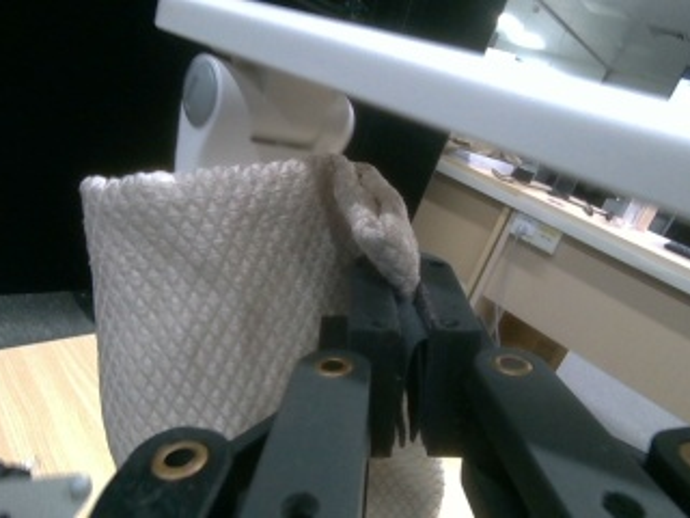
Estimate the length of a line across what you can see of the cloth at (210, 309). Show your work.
Physical span ≈ 6.2 cm
Opposite edges: (97, 321), (413, 289)
Span in the image = √((413 − 97)² + (321 − 289)²) = 318 px
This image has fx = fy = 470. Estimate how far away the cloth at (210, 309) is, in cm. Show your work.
Depth = focal length × physical span / span in the image = 470 × 6.2 / 318 = 9.2 cm
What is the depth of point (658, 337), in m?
1.445
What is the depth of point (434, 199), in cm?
192.5
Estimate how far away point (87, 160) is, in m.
1.035
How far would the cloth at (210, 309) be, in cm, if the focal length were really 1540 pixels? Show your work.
Depth = focal length × physical span / span in the image = 1540 × 6.2 / 318 = 30.0 cm
